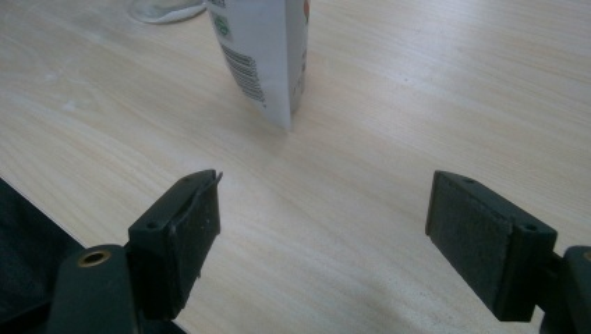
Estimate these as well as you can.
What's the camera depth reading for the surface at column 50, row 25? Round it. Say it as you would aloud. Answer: Twenty-six centimetres
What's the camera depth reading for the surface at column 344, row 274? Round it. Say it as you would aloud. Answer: Thirteen centimetres
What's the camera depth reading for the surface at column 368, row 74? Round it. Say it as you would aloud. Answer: Twenty-one centimetres
